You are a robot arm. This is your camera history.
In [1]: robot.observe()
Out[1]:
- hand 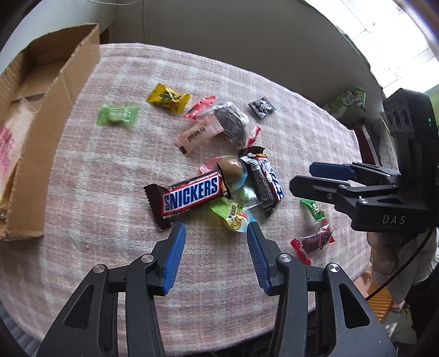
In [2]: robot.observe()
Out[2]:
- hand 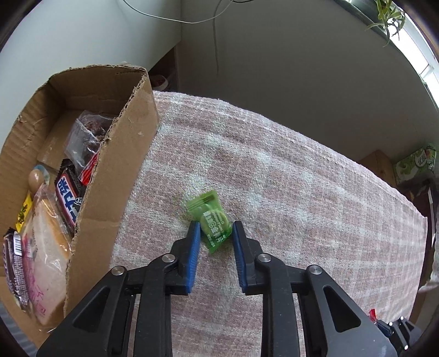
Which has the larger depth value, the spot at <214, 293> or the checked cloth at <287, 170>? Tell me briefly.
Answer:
I'd go with the checked cloth at <287, 170>.
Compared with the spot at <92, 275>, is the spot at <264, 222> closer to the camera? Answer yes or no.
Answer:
no
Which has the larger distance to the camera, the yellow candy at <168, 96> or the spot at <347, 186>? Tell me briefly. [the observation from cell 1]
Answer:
The yellow candy at <168, 96> is more distant.
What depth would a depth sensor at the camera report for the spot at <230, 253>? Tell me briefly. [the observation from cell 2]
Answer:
About 121 millimetres from the camera.
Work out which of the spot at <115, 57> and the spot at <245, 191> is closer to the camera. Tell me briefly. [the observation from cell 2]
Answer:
Going with the spot at <245, 191>.
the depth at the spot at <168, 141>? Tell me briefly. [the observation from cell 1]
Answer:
Close to 168 millimetres.
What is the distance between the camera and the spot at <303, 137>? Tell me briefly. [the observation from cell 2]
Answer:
That's 165 millimetres.
